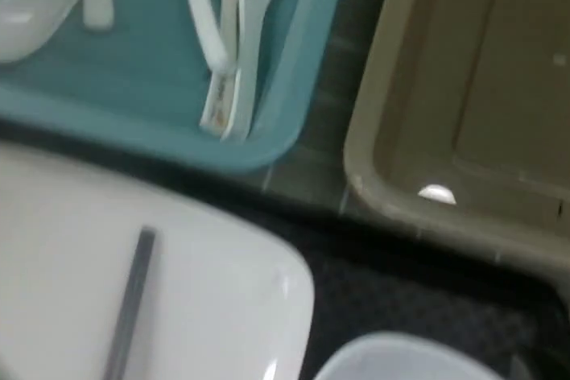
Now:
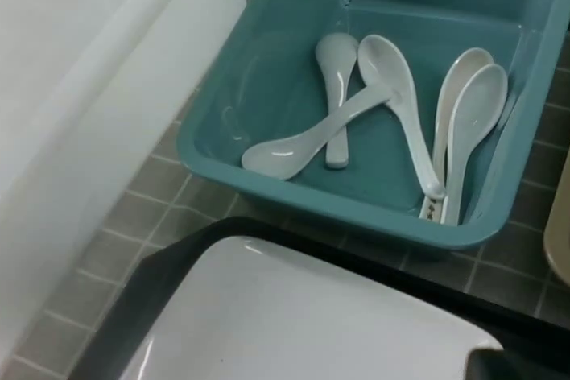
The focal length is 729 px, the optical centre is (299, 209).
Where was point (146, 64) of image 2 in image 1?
out of view
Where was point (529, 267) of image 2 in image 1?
[335, 152]
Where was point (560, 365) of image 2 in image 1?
[366, 267]
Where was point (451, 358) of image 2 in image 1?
[247, 276]
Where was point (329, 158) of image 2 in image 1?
[87, 17]
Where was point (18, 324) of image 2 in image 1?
out of view
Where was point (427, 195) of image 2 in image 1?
[215, 72]
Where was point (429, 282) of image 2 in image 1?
[221, 181]
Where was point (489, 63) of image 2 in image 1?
out of view
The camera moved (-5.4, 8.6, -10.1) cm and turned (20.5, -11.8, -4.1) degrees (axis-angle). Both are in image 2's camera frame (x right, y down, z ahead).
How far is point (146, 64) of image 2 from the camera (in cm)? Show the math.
Same point in image 1: out of view, so can't triangulate
Depth by eye ≈ 55.1 cm
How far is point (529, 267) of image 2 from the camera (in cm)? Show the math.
Same point in image 1: (335, 152)
Lens distortion: small
With the camera's turn undone = (335, 152) rotated by (-20.5, 11.8, 4.1) degrees = (490, 431)
Disparity in y = 431 − 267 = 164 px
Pixels from centre = 431 − 209 = 222 px
Depth = (focal length × move down − pixels from centre × move ahead) ÷ disparity = (729 × 8.6 − 222 × (-10.1)) ÷ 164 = (6269.4 − (-2242.2)) ÷ 164 = 8511.6 ÷ 164 = 51.9 cm
